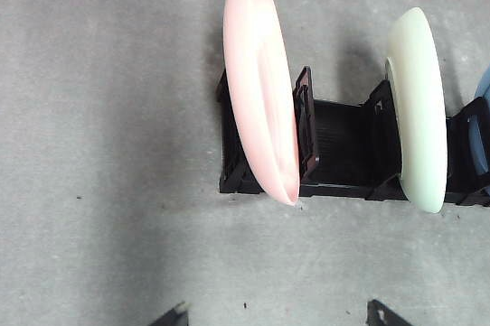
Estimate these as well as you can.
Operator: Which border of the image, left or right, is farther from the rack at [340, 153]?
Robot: Left
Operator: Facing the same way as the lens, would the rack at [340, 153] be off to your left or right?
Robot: Right
